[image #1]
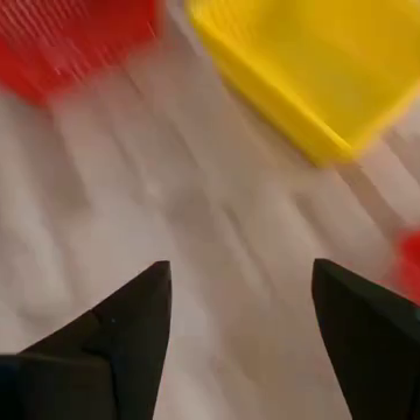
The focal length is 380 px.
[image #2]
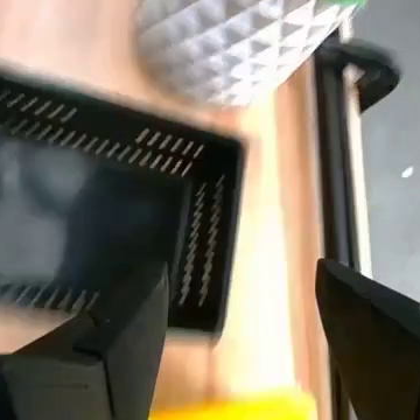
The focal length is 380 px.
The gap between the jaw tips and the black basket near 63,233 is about 15.6 centimeters.
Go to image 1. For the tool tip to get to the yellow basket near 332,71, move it 9.1 centimeters right, 5.4 centimeters up and 24.0 centimeters forward.
